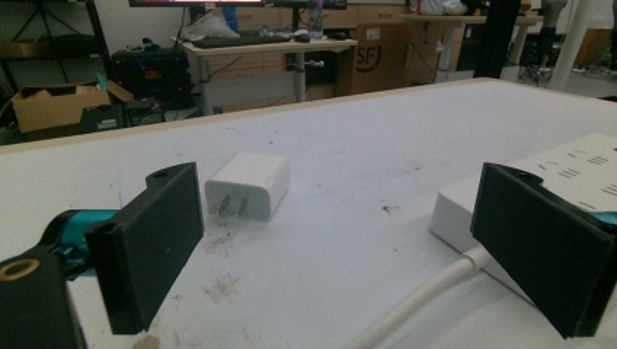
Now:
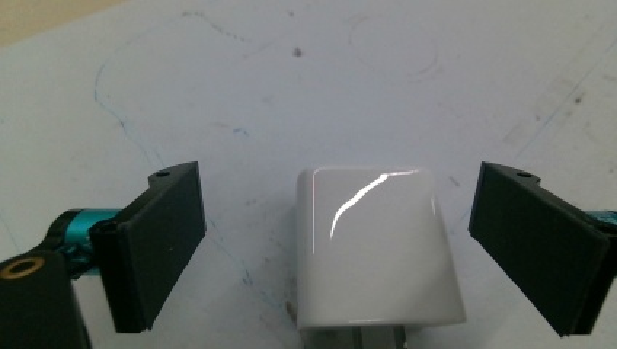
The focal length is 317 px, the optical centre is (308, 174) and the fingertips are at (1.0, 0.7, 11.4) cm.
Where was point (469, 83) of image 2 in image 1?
[354, 157]
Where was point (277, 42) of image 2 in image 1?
[263, 138]
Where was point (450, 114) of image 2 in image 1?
[335, 165]
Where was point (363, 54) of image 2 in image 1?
[303, 145]
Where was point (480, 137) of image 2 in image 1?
[346, 174]
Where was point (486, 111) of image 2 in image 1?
[357, 166]
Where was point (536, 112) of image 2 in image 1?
[387, 170]
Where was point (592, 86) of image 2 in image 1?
[432, 165]
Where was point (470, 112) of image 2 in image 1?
[347, 166]
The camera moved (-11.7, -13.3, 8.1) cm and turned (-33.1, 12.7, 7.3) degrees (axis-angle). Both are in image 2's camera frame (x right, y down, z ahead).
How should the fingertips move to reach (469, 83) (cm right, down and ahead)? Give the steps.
Match in image 1: (354, 157)
Lens distortion: small
With the camera's turn undone = (354, 157) rotated by (33.1, -12.7, -7.3) degrees = (267, -60)
Disparity in x = 267 - 469 = -202 px
Pixels from centre = 267 - 308 = -41 px
Depth = (focal length * move right - pixels from centre * move ahead) / disparity = (317 * (-11.7) - (-41) * 8.1) / (-202) = (-3708.9 - (-332.1)) / (-202) = -3376.8 / (-202) = 16.7 cm
Right of the camera = (x - centre x) * depth / focal length = (469 - 308) * 16.7 / 317 = 8.5 cm
Down from the camera = (y - centre y) * depth / focal length = (83 - 174) * 16.7 / 317 = -4.8 cm
From the fingertips = (right, down, depth) - fingertips = (8.5, -4.8, 16.7) - (1.0, 0.7, 11.4) = (7.5, -5.5, 5.3) cm
Between the fingers? no
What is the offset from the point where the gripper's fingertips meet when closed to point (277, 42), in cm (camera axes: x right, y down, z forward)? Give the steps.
Match in image 1: (263, 138)
Lens distortion: small
With the camera's turn undone = (263, 138) rotated by (33.1, -12.7, -7.3) degrees = (139, -85)
Disparity in x = 139 - 277 = -138 px
Pixels from centre = 139 - 308 = -169 px
Depth = (focal length * move right - pixels from centre * move ahead) / disparity = (317 * (-11.7) - (-169) * 8.1) / (-138) = (-3708.9 - (-1368.9)) / (-138) = -2340 / (-138) = 17.0 cm
Right of the camera = (x - centre x) * depth / focal length = (277 - 308) * 17.0 / 317 = -1.7 cm
Down from the camera = (y - centre y) * depth / focal length = (42 - 174) * 17.0 / 317 = -7.1 cm
From the fingertips = (right, down, depth) - fingertips = (-1.7, -7.1, 17.0) - (1.0, 0.7, 11.4) = (-2.7, -7.8, 5.6) cm
Between the fingers? no
